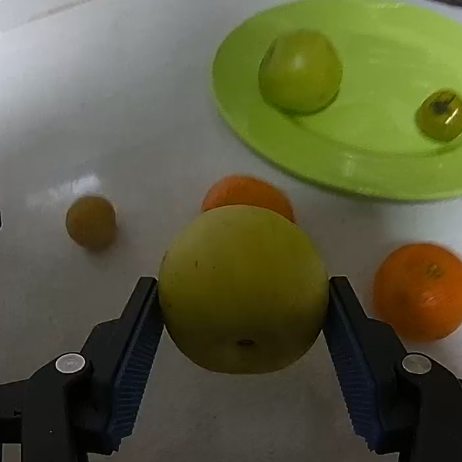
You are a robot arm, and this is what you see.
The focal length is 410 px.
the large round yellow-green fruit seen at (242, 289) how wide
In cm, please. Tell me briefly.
Probably around 4.5cm.
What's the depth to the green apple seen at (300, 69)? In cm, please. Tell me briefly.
Close to 21.3cm.
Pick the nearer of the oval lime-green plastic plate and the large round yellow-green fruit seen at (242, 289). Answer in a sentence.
That would be the large round yellow-green fruit.
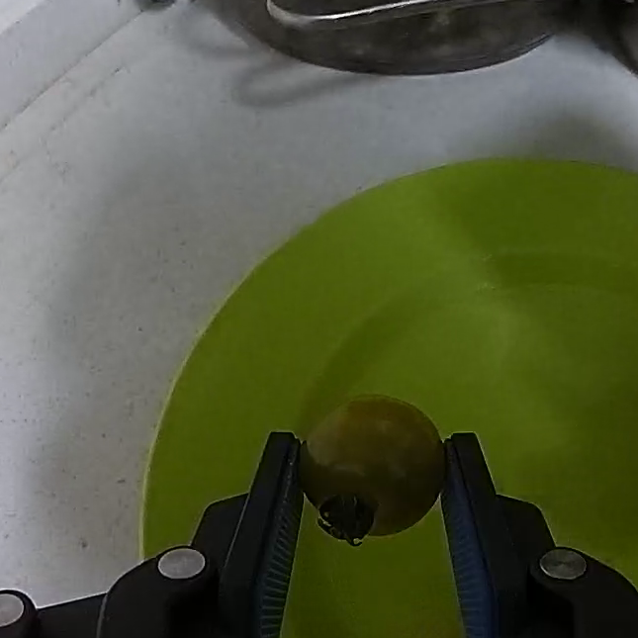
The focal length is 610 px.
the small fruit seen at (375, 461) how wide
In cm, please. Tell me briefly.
Probably around 2.6cm.
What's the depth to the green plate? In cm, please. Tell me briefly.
Close to 18.4cm.
